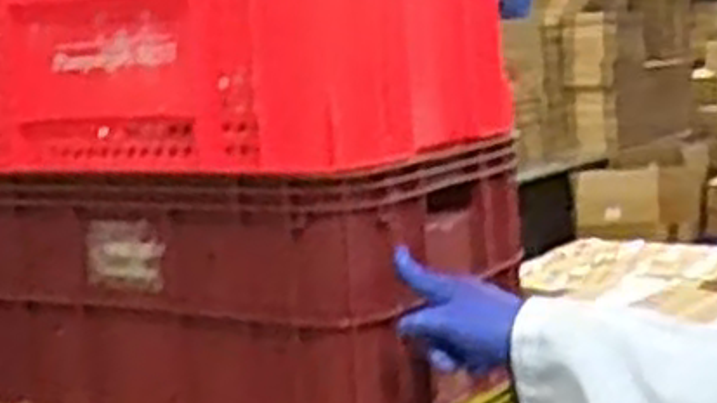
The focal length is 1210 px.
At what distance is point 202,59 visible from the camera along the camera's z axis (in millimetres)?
1028

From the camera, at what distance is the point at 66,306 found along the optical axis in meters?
1.177

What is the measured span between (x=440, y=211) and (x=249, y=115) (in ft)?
0.710

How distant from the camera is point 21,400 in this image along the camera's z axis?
122.3 cm

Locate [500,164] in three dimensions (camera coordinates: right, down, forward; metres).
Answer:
(0.139, -0.037, 1.205)

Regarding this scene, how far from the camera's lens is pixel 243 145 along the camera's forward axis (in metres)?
1.019

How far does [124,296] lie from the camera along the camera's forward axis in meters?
1.125

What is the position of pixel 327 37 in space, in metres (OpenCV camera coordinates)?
(-0.025, -0.133, 0.979)

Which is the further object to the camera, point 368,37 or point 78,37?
point 78,37

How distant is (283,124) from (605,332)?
0.312 meters

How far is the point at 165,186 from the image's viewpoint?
108.4 cm

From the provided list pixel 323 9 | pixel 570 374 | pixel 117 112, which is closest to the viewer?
pixel 570 374

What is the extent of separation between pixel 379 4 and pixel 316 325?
0.272 meters

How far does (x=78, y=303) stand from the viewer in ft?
3.847

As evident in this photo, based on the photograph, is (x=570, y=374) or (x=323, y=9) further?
(x=323, y=9)

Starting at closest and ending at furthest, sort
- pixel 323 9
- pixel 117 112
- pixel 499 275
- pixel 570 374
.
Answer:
pixel 570 374 < pixel 323 9 < pixel 117 112 < pixel 499 275

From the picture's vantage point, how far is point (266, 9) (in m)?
0.985

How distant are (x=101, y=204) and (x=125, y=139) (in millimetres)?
65

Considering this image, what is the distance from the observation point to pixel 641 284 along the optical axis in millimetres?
2543

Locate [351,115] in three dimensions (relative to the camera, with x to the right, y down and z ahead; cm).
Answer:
(-0.6, -7.1, 99.6)

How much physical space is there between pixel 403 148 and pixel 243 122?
13.8cm

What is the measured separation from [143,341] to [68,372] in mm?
116
